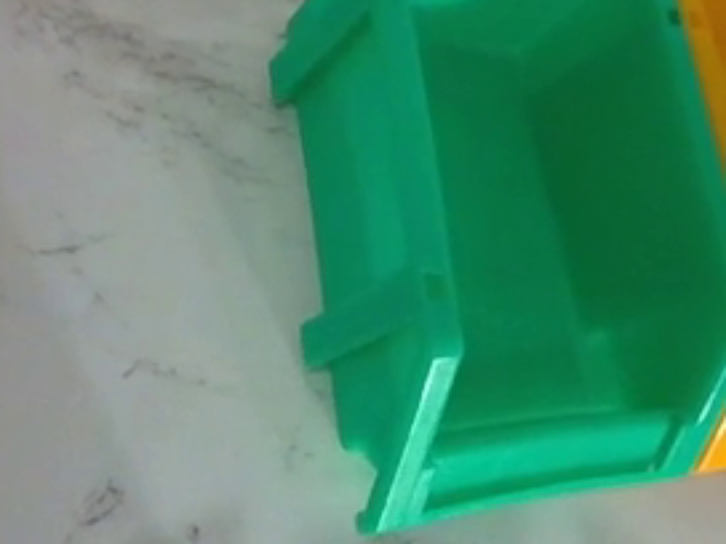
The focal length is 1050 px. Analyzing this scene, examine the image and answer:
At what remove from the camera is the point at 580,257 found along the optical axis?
1.249ft

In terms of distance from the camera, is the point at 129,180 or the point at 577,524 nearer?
the point at 129,180

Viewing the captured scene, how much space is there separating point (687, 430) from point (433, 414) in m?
0.104

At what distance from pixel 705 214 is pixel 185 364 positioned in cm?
16.5

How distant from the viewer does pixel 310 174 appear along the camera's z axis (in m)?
0.345

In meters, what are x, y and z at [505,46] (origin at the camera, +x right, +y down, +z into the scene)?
(0.055, -0.087, 0.394)

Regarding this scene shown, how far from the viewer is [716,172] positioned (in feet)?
1.068

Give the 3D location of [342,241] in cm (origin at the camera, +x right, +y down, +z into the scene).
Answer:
(-0.6, -1.0, 32.5)

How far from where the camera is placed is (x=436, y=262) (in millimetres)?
267

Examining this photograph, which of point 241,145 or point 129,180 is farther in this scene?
point 241,145

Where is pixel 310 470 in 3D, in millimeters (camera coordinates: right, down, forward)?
(-15, 58, 322)

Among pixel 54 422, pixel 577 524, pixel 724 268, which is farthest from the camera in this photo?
pixel 577 524

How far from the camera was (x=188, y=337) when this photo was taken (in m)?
0.315

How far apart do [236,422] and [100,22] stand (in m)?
0.131

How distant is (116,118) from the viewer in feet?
1.057

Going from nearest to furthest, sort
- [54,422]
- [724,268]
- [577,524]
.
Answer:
[54,422]
[724,268]
[577,524]

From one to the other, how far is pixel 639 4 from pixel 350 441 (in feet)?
0.569

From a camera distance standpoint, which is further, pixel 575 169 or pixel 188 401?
pixel 575 169

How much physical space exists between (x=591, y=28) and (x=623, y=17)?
0.64 inches

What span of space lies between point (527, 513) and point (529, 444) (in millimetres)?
56

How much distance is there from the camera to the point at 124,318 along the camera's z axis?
1.009 ft

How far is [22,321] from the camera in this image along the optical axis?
0.295 metres

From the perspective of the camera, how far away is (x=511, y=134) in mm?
392
